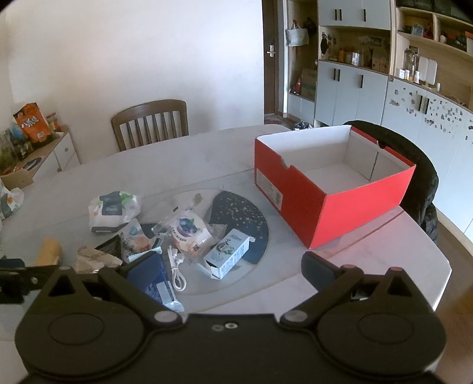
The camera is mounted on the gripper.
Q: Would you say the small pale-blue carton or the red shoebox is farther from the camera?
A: red shoebox
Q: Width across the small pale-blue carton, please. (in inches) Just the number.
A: 1.5
